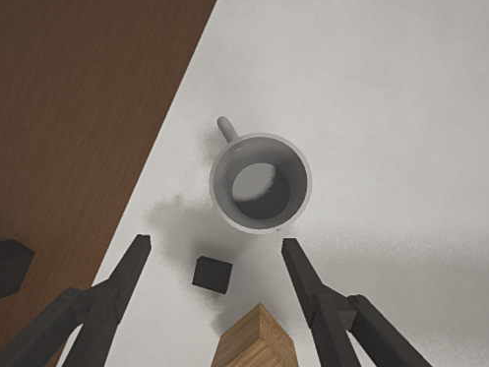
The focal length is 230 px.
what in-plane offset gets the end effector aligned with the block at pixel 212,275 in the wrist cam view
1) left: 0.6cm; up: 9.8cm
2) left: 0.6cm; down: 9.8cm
2
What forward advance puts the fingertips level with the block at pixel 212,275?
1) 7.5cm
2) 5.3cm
1
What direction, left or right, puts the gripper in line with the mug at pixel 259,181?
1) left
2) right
2
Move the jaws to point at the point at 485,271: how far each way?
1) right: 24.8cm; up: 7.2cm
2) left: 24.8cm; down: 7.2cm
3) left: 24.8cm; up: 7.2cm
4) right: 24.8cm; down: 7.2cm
4
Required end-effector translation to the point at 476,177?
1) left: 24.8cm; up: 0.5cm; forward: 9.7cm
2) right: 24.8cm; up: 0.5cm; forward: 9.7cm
2
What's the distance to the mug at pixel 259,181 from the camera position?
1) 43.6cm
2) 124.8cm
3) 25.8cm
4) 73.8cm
3
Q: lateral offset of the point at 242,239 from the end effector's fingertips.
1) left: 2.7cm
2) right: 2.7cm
2
